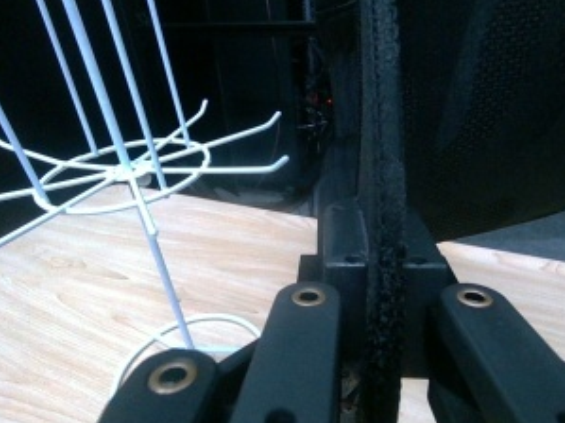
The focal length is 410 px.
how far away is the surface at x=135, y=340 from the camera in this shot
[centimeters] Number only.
42.0

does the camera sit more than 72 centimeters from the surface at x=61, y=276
Nope.

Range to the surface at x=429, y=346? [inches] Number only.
3.1

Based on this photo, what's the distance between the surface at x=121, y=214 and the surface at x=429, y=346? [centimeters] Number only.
63.7

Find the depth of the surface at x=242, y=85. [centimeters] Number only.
159.2

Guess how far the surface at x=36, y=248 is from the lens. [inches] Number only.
23.4

